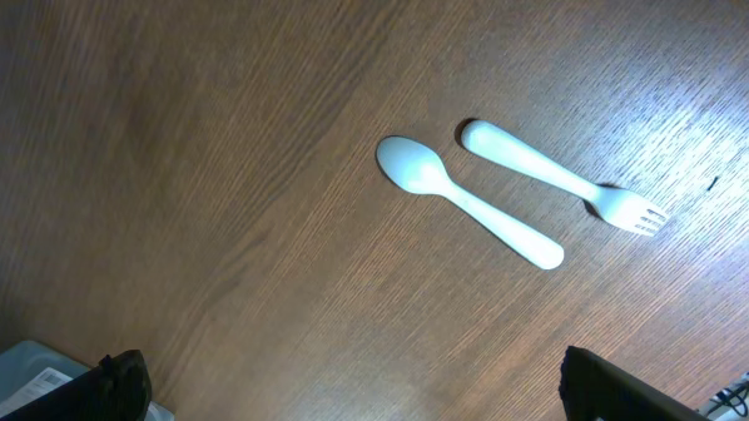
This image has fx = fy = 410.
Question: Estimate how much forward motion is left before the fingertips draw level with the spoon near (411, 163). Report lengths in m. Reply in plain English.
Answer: The fingertips would come level with the spoon near (411, 163) after a forward move of 0.203 m.

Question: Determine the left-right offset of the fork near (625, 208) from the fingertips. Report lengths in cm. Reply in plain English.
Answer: To be in line with the fork near (625, 208), the fingertips should slide 19.2 cm to the right.

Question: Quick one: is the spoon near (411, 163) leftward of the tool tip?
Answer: nope

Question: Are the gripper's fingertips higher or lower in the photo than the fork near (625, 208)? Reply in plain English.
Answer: The gripper's fingertips are lower in the photo.

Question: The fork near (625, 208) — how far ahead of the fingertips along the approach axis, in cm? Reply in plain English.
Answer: Looking down the gripper's axis, the fingertips are behind the fork near (625, 208) by 18.6 cm.

